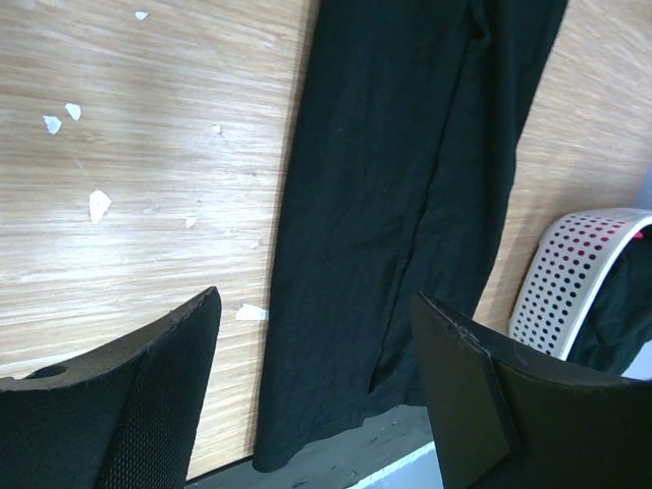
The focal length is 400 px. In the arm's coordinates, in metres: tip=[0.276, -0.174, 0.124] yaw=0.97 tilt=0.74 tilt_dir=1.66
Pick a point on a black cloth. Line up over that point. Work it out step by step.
Black cloth: at (420, 87)
Spot straight below the gripper: (209, 213)
Error right in the image: about 0.156 m
Error up in the image: about 0.064 m
Image right, in the arm's axes = (cos(yaw), sin(yaw)) = (cos(0.97), sin(0.97)) = (0.565, 0.825)
Image up, in the arm's axes = (-sin(yaw), cos(yaw)) = (-0.825, 0.565)
Move = error right * image right + error up * image up = 0.156 * (0.565, 0.825) + 0.064 * (-0.825, 0.565) = (0.035, 0.165) m
Target = tip + move = (0.276, -0.174) + (0.035, 0.165) = (0.311, -0.009) m
Distance to move = sqrt(0.035^2 + 0.165^2) = 0.169 m
Lined up before the move (within 0.02 m)? 0.169 >= 0.02, so no
